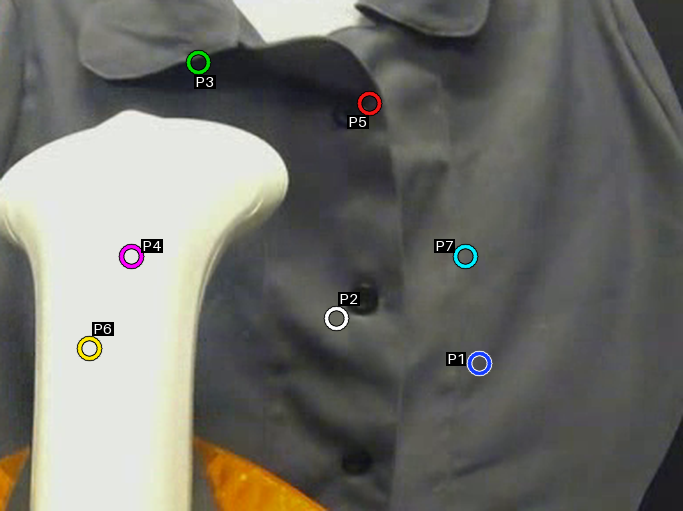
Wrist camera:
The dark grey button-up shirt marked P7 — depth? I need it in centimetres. 26.6 cm.
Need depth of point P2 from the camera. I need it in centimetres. 26.1 cm.
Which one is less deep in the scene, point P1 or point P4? Point P4.
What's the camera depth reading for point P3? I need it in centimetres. 24.2 cm.
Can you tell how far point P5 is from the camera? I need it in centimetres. 25.0 cm.
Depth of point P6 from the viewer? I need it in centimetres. 11.0 cm.
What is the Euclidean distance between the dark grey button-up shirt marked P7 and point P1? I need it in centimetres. 6.0 cm.
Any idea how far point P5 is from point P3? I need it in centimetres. 8.2 cm.
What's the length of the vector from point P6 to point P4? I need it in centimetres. 2.6 cm.
